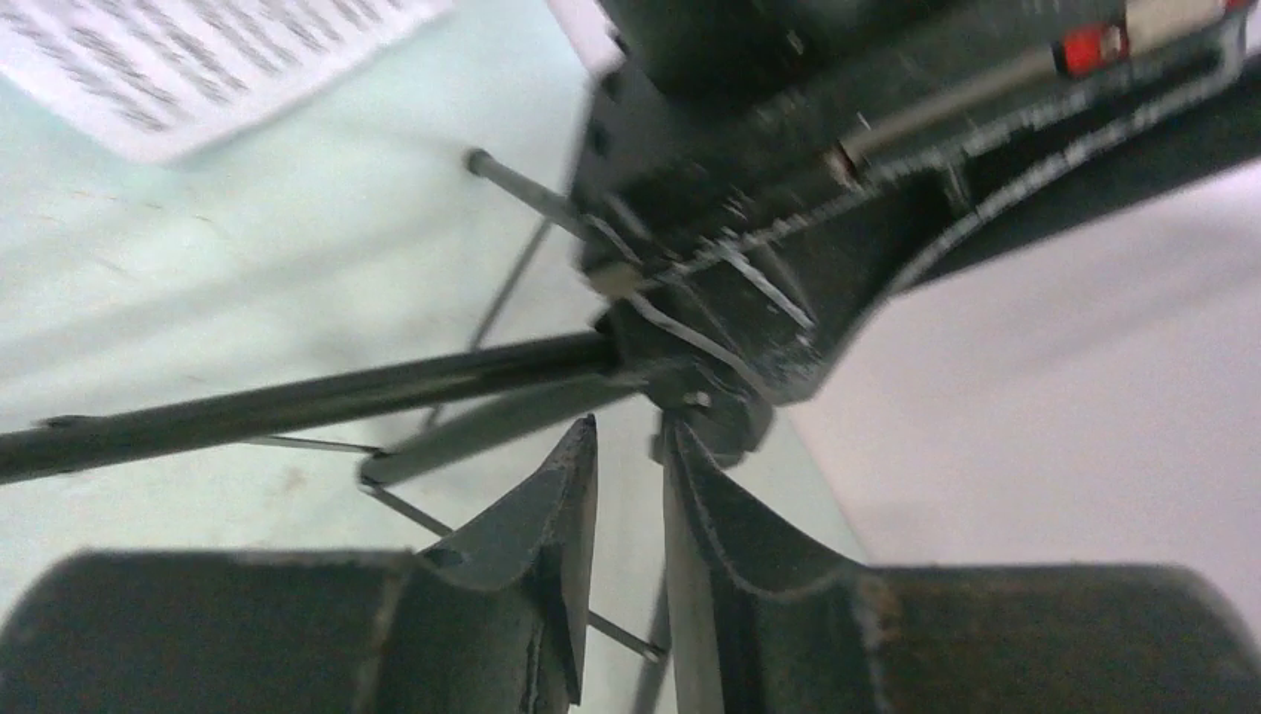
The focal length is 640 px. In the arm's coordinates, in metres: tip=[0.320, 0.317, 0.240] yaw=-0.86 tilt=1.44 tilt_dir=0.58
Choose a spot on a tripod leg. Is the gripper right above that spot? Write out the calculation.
Tripod leg: pixel (527, 409)
Where the gripper would land: (283, 562)
Offset right in the image ~ 0.028 m
Offset up in the image ~ 0.040 m
Image right, in the arm's axes = (cos(yaw), sin(yaw)) = (cos(-0.86), sin(-0.86)) = (0.652, -0.758)
Image up, in the arm's axes = (-sin(yaw), cos(yaw)) = (0.758, 0.652)
Move = offset right * image right + offset up * image up = 0.028 * (0.652, -0.758) + 0.040 * (0.758, 0.652) = (0.049, 0.005) m
Target = tip + move = (0.320, 0.317) + (0.049, 0.005) = (0.369, 0.322) m
Distance to move = sqrt(0.049**2 + 0.005**2) = 0.049 m
Lined up (within 0.02 m)? 0.049 >= 0.02, so no
